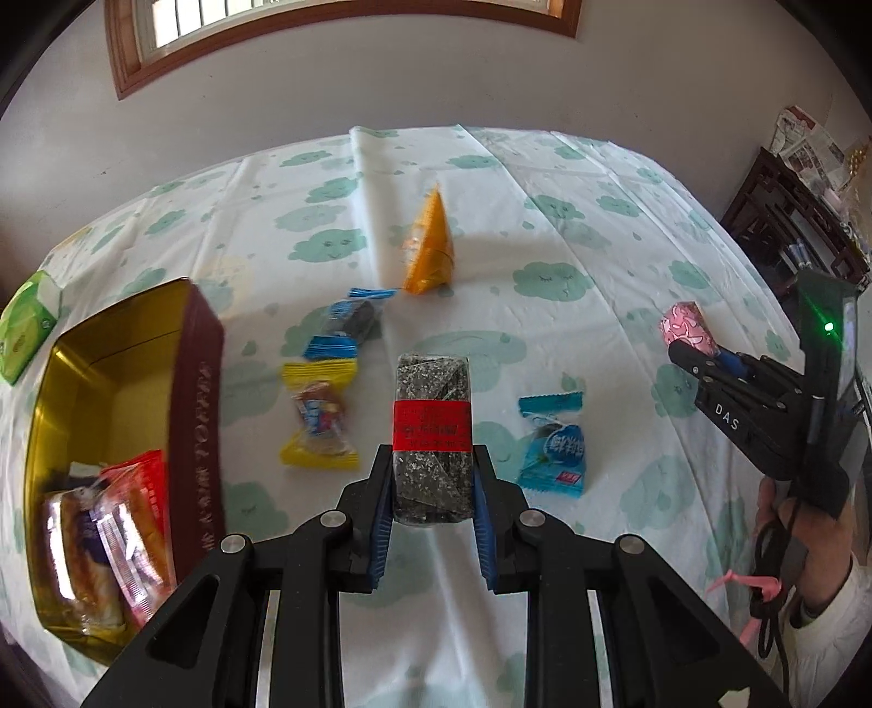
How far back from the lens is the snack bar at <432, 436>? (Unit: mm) 108 mm.
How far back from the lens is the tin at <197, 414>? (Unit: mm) 148 mm.
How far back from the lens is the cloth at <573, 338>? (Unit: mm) 218 mm.
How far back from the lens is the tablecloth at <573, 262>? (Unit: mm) 260 mm.
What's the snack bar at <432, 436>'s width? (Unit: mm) 25 mm.
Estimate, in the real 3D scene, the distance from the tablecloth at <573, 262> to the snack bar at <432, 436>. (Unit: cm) 22.5 cm.
